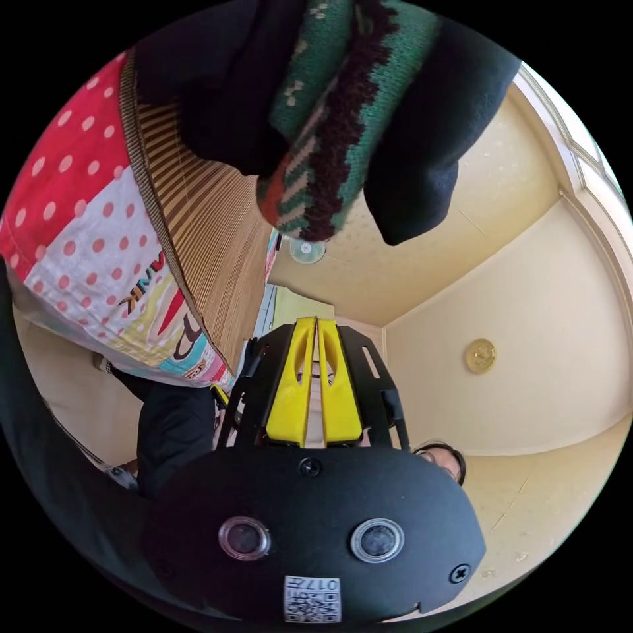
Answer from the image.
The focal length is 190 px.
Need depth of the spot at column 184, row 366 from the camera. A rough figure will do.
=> 0.36m
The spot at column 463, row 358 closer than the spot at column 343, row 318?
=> yes
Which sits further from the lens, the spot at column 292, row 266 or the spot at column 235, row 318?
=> the spot at column 292, row 266
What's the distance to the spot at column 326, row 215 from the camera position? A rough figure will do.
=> 0.16m
